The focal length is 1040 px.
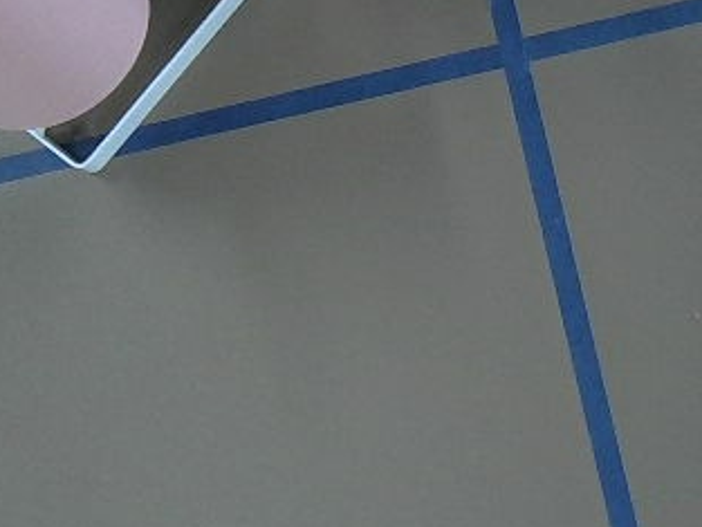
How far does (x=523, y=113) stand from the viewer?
40.1cm

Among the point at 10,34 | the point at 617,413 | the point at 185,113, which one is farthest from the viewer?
the point at 185,113

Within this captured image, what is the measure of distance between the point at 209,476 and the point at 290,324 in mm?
66

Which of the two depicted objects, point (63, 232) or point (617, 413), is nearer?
point (617, 413)

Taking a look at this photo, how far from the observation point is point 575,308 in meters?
0.395

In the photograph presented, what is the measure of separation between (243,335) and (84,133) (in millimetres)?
102

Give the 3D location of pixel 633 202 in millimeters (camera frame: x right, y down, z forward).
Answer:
(109, -23, 394)

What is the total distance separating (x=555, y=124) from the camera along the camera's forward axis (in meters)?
0.400

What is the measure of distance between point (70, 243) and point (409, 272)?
0.134 m

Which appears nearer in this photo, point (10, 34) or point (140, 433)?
point (10, 34)

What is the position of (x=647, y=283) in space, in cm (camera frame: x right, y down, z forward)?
(11.3, 0.8, 39.2)

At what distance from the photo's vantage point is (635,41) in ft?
1.303

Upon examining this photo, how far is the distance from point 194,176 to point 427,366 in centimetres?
11.8

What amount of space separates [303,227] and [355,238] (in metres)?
0.021

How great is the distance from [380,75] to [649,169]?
11.1 cm

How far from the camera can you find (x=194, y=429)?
0.412 meters

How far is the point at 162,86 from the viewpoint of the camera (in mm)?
415

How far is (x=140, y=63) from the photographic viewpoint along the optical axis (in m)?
0.421

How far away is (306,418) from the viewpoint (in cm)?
40.7

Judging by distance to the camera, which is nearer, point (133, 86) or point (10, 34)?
point (10, 34)

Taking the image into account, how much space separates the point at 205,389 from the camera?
41.3cm

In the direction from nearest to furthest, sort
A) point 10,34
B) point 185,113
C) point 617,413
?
point 10,34
point 617,413
point 185,113

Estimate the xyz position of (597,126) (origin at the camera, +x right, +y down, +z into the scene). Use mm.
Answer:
(96, -53, 398)
